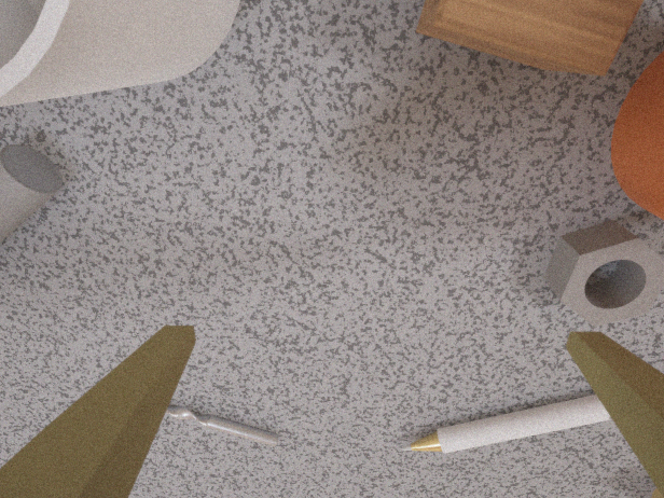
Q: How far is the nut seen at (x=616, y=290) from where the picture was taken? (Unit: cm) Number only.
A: 15.6
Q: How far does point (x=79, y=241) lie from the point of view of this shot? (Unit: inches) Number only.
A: 6.9
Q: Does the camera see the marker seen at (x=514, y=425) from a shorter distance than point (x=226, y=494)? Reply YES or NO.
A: YES
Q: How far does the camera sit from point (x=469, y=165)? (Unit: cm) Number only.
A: 14.9
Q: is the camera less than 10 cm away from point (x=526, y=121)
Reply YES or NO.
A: NO
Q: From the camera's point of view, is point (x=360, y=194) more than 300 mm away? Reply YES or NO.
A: NO
